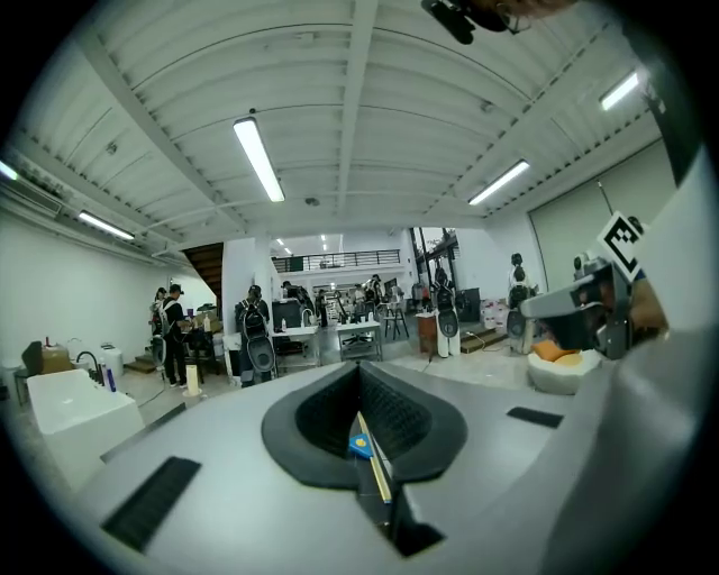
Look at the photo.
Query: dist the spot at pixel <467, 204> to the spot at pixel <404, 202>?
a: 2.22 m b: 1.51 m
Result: b
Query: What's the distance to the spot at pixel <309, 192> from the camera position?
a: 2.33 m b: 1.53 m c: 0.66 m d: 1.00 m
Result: a
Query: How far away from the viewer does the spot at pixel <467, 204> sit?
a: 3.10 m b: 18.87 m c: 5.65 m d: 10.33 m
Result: a
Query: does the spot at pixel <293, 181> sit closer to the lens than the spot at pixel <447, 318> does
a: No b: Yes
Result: b
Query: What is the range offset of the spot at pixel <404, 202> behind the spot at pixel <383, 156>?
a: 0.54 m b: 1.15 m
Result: b
